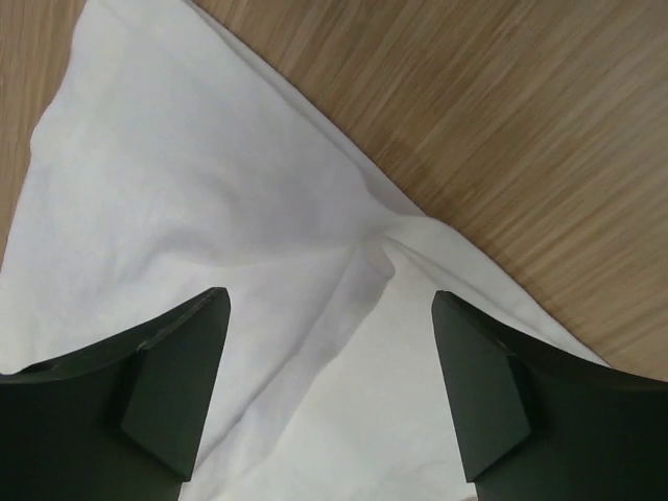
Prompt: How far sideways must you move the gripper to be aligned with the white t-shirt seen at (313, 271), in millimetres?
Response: Left: 8 millimeters.

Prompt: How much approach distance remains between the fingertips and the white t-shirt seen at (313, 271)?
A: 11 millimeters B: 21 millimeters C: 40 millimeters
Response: C

